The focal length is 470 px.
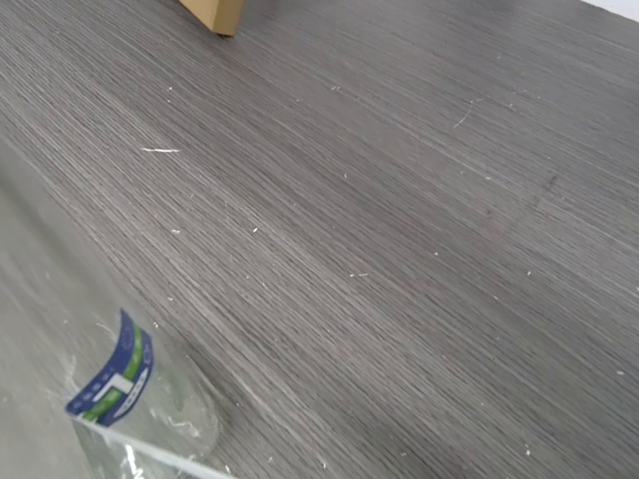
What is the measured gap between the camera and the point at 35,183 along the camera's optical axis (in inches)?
10.00

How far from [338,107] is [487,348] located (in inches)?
6.59

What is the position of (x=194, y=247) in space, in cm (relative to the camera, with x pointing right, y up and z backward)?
(-6.6, -0.4, -23.5)

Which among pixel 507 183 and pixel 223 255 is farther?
pixel 507 183

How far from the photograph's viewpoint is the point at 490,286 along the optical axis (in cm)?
23.3

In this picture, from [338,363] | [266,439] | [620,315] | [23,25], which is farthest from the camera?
[23,25]

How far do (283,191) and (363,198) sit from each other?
44 millimetres

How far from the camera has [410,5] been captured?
38.7cm

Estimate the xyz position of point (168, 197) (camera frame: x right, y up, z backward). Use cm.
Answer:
(-8.6, 2.2, -25.5)

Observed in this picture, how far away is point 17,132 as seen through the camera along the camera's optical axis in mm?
280

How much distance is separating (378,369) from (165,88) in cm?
22.5

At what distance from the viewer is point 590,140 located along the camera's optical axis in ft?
0.98

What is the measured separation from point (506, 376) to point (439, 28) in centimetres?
26.1

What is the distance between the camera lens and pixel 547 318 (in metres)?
0.23

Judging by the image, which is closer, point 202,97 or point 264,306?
point 264,306

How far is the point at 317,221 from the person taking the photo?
9.87 inches

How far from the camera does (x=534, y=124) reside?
1.005ft

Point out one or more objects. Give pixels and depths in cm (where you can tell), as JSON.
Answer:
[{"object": "label", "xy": [124, 370]}, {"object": "table", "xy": [563, 264], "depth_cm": 24.3}]
